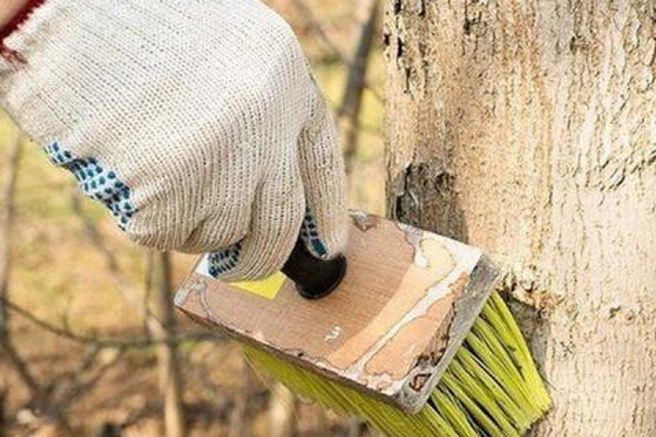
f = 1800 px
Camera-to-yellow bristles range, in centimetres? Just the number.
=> 89
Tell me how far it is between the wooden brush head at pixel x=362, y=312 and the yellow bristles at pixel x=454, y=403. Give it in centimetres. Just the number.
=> 6
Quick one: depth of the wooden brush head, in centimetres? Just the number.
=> 89
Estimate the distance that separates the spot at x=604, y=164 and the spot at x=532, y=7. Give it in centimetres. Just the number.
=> 8
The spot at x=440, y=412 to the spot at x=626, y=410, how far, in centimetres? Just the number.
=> 9
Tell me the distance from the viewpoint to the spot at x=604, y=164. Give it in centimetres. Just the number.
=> 83
